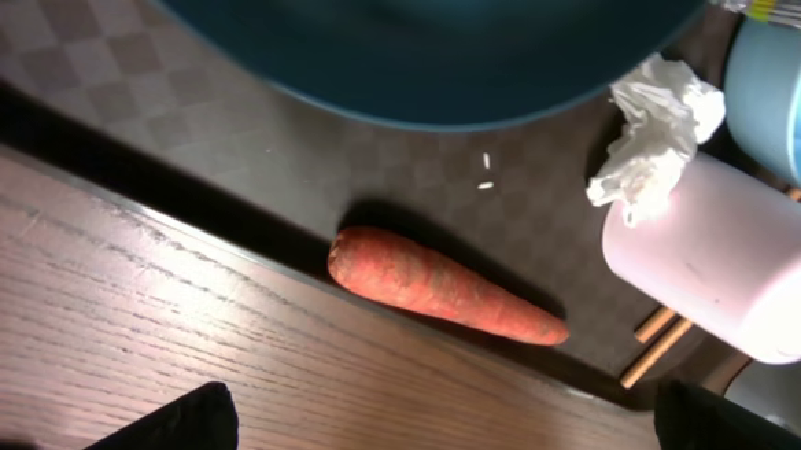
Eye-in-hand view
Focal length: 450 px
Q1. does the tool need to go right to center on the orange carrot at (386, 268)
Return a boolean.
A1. false

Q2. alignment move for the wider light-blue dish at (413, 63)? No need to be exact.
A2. Shift it 1 cm to the left and 6 cm up.

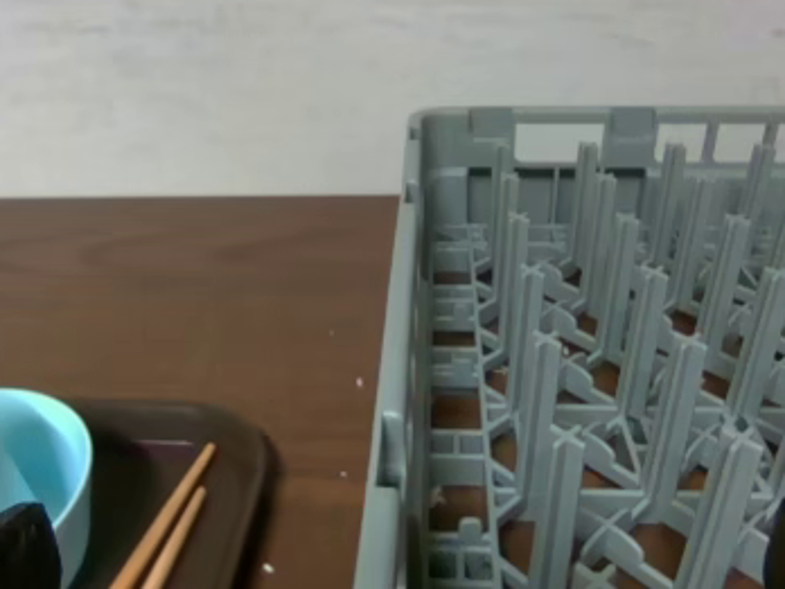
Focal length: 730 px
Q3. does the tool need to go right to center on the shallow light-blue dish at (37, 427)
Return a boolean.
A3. false

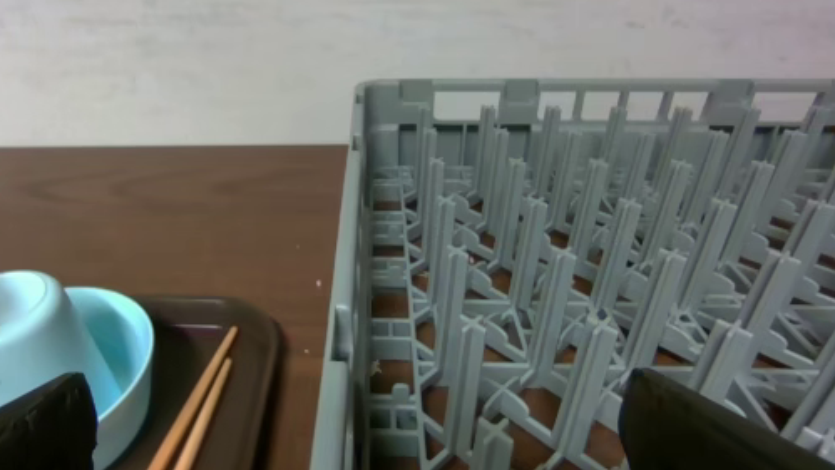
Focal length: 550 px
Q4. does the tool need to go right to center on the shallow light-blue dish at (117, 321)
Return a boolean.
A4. false

